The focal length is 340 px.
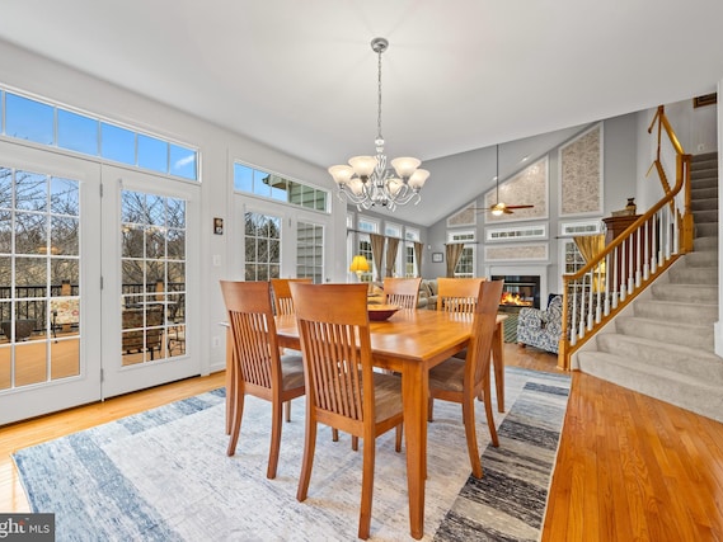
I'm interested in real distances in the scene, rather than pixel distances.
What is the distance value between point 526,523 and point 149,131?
3.87m

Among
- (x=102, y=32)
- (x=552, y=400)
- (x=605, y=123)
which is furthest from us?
(x=605, y=123)

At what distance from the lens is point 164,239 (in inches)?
128

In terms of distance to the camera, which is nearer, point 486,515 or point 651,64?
point 486,515

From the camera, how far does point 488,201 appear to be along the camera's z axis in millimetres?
9503

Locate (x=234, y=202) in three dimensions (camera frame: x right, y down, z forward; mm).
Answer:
(-1389, -753, 3766)

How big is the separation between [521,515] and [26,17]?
3.79 metres

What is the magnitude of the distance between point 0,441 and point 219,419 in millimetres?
1267

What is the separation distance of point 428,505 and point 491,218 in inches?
349

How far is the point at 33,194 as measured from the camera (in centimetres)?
251

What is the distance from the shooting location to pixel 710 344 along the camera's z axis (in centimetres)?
279

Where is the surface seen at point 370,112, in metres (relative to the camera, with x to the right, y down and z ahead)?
(0.09, -1.53, 3.25)

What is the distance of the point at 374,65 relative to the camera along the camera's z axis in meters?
2.50

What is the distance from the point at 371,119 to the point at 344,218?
2.07m

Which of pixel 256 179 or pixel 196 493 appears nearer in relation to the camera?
pixel 196 493

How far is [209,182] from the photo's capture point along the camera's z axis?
139 inches

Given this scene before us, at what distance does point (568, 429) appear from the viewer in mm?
2215

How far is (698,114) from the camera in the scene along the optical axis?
4.75 meters

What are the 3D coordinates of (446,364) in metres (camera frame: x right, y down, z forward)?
(0.53, 0.58, 2.06)

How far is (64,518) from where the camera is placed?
58.1 inches

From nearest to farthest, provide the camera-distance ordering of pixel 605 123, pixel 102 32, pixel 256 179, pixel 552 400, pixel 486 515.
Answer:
pixel 486 515 → pixel 102 32 → pixel 552 400 → pixel 256 179 → pixel 605 123

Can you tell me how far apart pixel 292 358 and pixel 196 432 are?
773 mm
